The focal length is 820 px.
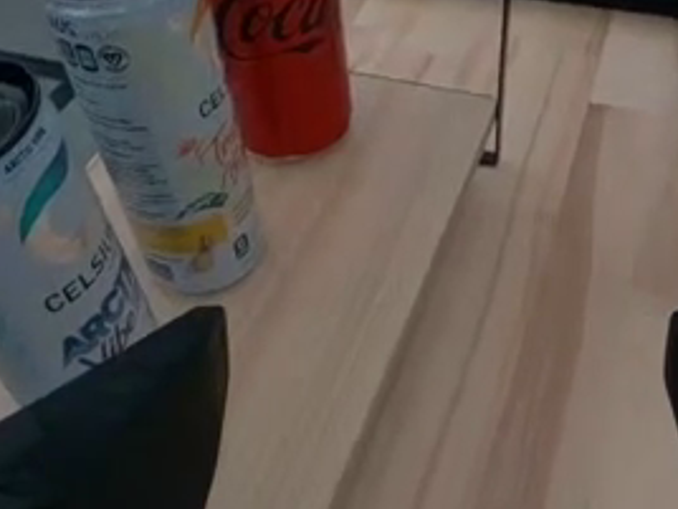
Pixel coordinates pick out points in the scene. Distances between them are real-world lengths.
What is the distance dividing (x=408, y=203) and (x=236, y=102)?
0.099 m

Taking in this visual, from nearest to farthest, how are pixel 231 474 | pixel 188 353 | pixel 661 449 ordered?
pixel 188 353 → pixel 231 474 → pixel 661 449

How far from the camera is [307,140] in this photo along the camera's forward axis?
426 mm

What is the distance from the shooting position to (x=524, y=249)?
0.442 meters

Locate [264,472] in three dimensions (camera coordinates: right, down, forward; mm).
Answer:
(-28, 82, 319)

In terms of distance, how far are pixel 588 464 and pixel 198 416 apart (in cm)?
29.9

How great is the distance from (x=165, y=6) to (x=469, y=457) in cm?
22.6

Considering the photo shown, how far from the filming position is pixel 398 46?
0.584 meters

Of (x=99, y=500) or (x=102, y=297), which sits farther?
(x=102, y=297)

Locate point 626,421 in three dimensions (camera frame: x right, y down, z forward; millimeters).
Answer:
(131, 76, 367)

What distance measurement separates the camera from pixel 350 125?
452 mm

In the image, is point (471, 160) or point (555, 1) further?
point (555, 1)

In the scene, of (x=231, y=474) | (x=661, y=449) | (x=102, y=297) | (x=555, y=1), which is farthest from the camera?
(x=555, y=1)

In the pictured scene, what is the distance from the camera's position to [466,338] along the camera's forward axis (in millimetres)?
406

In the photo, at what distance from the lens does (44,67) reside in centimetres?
220.3

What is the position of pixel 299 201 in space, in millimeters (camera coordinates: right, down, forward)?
(-19, -27, 417)

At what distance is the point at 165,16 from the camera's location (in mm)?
277

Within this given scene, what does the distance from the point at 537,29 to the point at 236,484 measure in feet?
1.349

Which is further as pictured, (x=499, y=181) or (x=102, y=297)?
(x=499, y=181)

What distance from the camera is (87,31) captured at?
0.275 m

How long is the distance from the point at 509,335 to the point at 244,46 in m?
0.189

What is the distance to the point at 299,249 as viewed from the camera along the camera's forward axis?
394 millimetres

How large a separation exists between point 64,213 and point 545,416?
0.234 m
